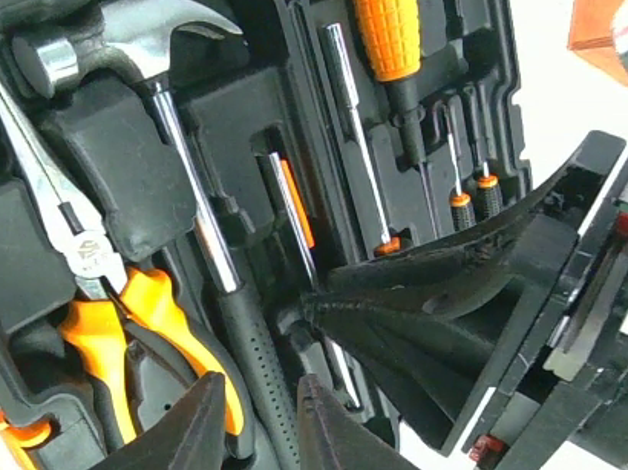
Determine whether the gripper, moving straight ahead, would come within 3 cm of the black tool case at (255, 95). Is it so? Yes.
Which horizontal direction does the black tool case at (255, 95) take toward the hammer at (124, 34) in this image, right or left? Left.
